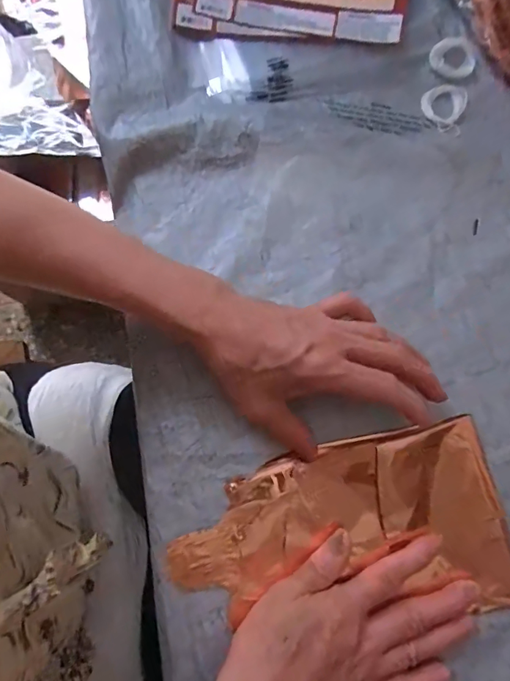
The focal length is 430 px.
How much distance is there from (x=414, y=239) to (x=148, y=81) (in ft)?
0.90

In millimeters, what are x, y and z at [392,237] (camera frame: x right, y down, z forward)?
(117, -88, 362)

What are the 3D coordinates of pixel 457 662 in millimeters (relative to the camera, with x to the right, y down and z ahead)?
(142, 225, 298)

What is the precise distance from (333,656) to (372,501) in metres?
0.10

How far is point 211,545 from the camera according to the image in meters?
0.32

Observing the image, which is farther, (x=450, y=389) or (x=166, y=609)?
(x=450, y=389)

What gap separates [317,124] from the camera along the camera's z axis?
37.8 cm

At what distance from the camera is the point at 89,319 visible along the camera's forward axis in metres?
1.06

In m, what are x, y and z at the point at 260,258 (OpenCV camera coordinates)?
(0.004, -0.069, 0.360)

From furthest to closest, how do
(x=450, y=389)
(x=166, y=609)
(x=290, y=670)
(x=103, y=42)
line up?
(x=103, y=42) → (x=450, y=389) → (x=166, y=609) → (x=290, y=670)

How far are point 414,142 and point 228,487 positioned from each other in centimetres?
33.2

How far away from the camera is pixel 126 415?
41.7 cm

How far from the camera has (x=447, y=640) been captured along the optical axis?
29.5 centimetres

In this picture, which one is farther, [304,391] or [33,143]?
[33,143]

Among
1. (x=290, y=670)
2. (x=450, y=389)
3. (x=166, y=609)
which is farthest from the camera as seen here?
(x=450, y=389)

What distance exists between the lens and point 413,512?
31.2cm

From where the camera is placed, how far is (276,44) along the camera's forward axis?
0.40 meters

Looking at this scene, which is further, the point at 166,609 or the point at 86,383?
the point at 86,383

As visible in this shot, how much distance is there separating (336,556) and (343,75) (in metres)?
0.40

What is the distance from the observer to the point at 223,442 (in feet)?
1.08

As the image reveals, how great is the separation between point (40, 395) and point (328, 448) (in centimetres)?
28.5

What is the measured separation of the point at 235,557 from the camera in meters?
0.31

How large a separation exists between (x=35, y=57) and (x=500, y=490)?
22.59 inches
